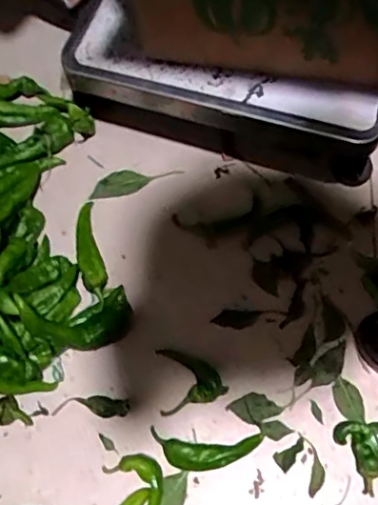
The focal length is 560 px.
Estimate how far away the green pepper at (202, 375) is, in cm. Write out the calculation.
Opposite edges: (155, 351), (227, 391)
Physical span ≈ 7.8 cm
Span in the image = √((227 − 155)² + (391 − 351)²) = 82 px
Depth = focal length × physical span ÷ span in the image = 560 × 7.8 ÷ 82 = 53.3 cm
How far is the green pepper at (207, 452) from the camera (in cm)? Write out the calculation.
Opposite edges: (151, 432), (263, 439)
Physical span ≈ 10.1 cm
Span in the image = √((263 − 151)² + (439 − 432)²) = 112 px
Depth = focal length × physical span ÷ span in the image = 560 × 10.1 ÷ 112 = 50.5 cm
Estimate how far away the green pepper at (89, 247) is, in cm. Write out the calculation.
Opposite edges: (82, 205), (101, 301)
Physical span ≈ 9.9 cm
Span in the image = √((101 − 82)² + (301 − 205)²) = 98 px
Depth = focal length × physical span ÷ span in the image = 560 × 9.9 ÷ 98 = 56.6 cm
